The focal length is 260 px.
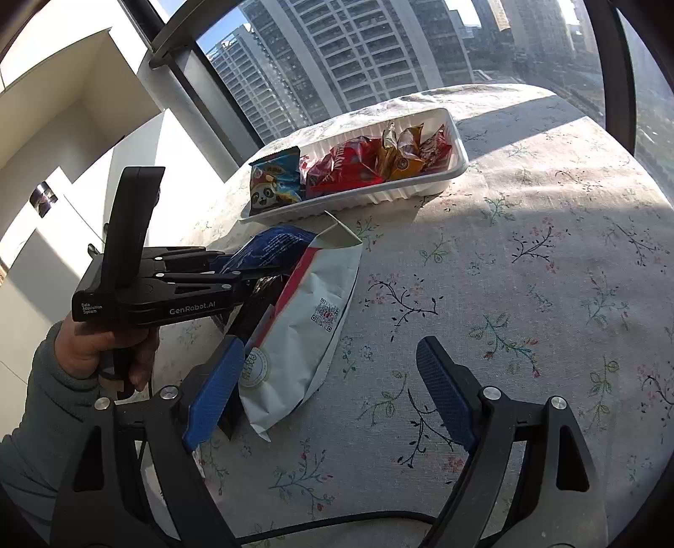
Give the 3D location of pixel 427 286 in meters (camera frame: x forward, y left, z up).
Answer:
(0.168, -0.067, -0.011)

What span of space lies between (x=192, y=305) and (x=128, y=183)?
0.293 ft

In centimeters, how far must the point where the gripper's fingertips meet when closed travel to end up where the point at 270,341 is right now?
3.6

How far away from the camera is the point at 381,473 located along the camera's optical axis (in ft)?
0.338

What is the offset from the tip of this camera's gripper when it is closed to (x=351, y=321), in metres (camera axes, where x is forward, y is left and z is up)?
(0.050, -0.014, 0.001)

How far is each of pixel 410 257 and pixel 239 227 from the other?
0.275 meters

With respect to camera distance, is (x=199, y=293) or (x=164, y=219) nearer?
(x=199, y=293)

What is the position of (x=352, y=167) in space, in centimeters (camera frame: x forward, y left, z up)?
(25.3, -2.4, 10.6)

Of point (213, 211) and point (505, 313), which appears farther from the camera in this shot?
point (213, 211)

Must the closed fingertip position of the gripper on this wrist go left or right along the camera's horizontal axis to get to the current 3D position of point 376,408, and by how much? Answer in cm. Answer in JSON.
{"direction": "right", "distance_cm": 2.6}

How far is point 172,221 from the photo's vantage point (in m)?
0.577

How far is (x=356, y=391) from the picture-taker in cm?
14.3

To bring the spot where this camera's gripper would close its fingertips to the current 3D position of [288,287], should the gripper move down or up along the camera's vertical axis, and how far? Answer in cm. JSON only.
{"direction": "up", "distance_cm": 2.5}

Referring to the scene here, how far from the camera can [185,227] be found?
612mm

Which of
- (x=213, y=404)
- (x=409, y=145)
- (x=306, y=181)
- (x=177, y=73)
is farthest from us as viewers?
(x=177, y=73)

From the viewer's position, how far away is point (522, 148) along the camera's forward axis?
0.694 ft

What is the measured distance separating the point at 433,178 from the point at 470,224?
0.048m

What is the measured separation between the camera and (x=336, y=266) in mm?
178

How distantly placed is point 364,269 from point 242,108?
74.2cm

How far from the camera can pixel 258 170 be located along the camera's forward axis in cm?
28.8

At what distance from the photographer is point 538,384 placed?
93 millimetres

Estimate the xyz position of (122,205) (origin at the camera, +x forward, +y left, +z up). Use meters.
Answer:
(0.119, 0.126, 0.040)

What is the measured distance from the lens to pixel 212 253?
0.233 meters

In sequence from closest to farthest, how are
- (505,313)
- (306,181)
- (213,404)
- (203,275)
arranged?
(213,404) → (505,313) → (203,275) → (306,181)

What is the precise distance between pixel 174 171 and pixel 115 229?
58.6cm

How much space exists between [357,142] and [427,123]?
0.427ft

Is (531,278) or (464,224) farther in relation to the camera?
(464,224)
